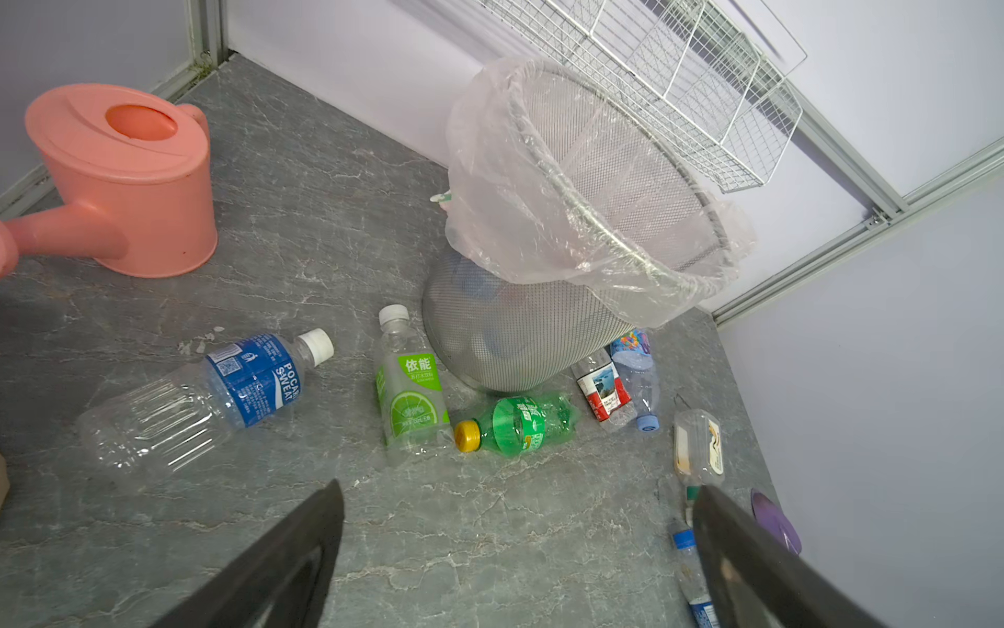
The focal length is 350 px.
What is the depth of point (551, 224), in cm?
24.2
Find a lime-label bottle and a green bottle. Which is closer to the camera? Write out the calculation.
Lime-label bottle: at (409, 389), depth ≈ 34.7 cm
Green bottle: at (521, 424), depth ≈ 39.0 cm
Comparison: 34.7 < 39.0
Closer: lime-label bottle
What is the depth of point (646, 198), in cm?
44.0
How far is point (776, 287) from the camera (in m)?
0.844
